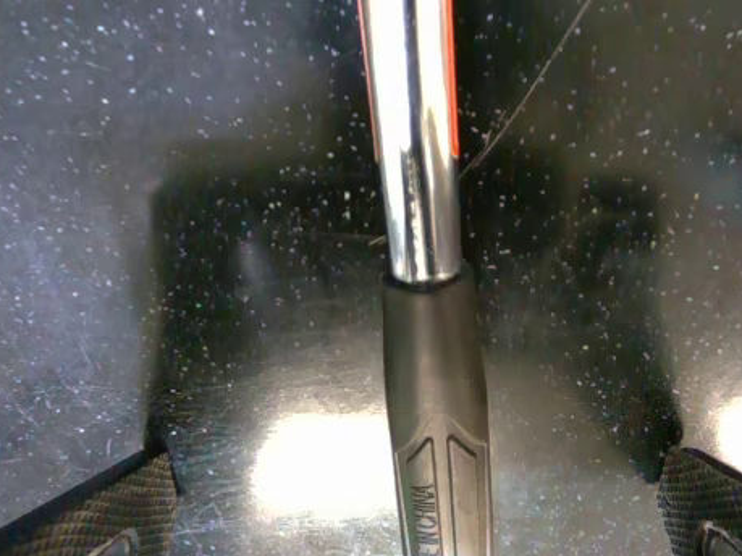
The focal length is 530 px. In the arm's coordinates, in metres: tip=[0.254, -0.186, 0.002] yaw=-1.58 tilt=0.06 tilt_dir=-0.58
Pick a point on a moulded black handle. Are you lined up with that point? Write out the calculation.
Moulded black handle: pixel (437, 422)
Going straight down, the gripper lands at: (420, 458)
Error right in the picture ≈ 0.003 m
Error up in the picture ≈ 0.019 m
Picture right, in the arm's axes = (cos(yaw), sin(yaw)) = (cos(-1.58), sin(-1.58)) = (-0.009, -1.000)
Picture up, in the arm's axes = (-sin(yaw), cos(yaw)) = (1.000, -0.009)
Move = error right · picture right + error up · picture up = 0.003 · (-0.009, -1.000) + 0.019 · (1.000, -0.009) = (0.019, -0.003) m
New position = tip + move = (0.254, -0.186) + (0.019, -0.003) = (0.273, -0.189) m
Distance to move = √(0.019² + (-0.003)²) = 0.019 m
Lined up (within 0.02 m)? 0.019 < 0.02, so yes
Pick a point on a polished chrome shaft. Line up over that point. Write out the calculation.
Polished chrome shaft: pixel (414, 147)
Going straight down, the gripper lands at: (420, 458)
Error right in the picture ≈ -0.002 m
Error up in the picture ≈ 0.058 m
Picture right, in the arm's axes = (cos(yaw), sin(yaw)) = (cos(-1.58), sin(-1.58)) = (-0.009, -1.000)
Picture up, in the arm's axes = (-sin(yaw), cos(yaw)) = (1.000, -0.009)
Move = error right · picture right + error up · picture up = -0.002 · (-0.009, -1.000) + 0.058 · (1.000, -0.009) = (0.058, 0.001) m
New position = tip + move = (0.254, -0.186) + (0.058, 0.001) = (0.312, -0.185) m
Distance to move = √(0.058² + 0.001²) = 0.058 m
Lined up already (within 0.02 m)? 0.058 ≥ 0.02, so no
